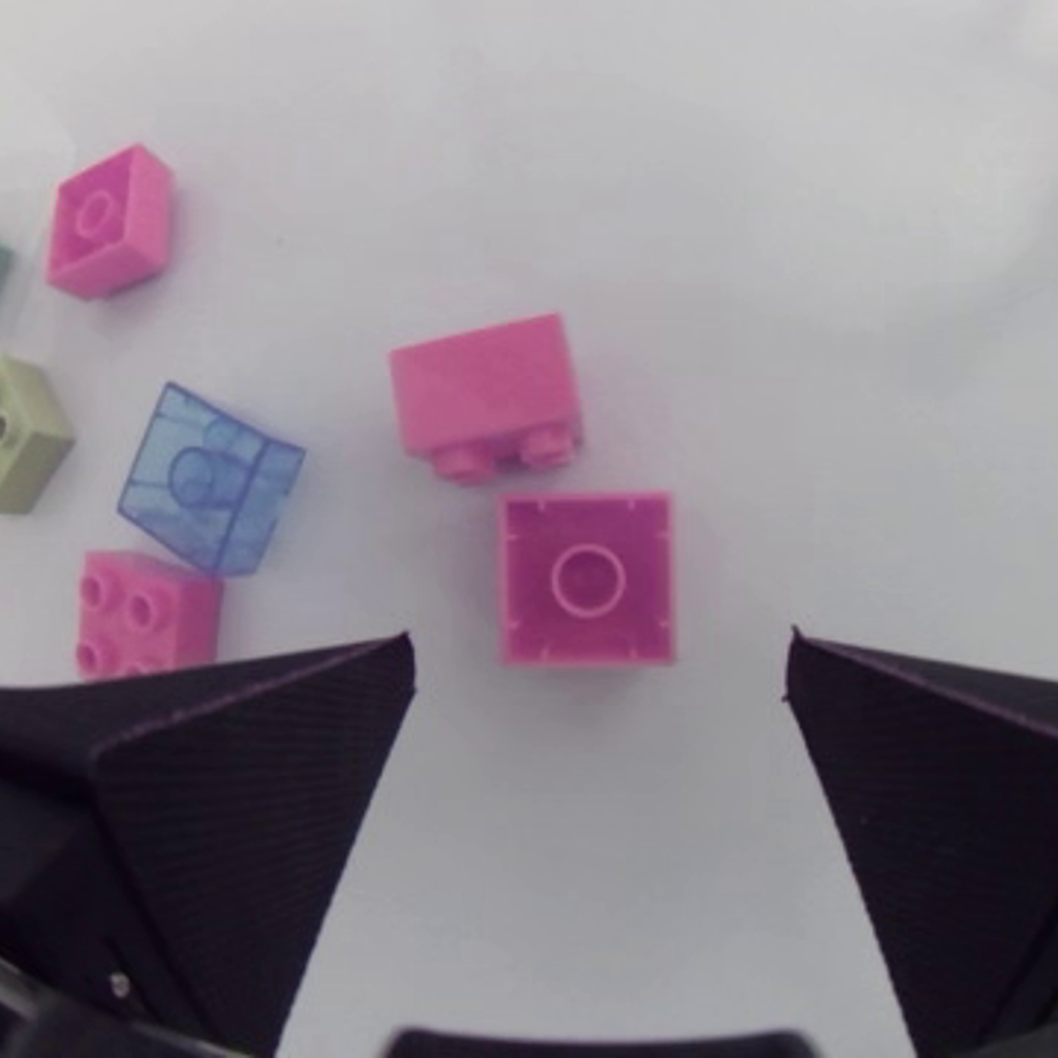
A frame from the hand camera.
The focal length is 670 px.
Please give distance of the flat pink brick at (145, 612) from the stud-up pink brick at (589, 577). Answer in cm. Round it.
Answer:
about 10 centimetres
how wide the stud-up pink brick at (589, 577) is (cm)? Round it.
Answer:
about 3 centimetres
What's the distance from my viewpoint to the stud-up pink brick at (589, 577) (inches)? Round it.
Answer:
about 5 inches
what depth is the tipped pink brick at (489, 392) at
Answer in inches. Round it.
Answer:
about 4 inches
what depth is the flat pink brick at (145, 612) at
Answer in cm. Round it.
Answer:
about 12 centimetres
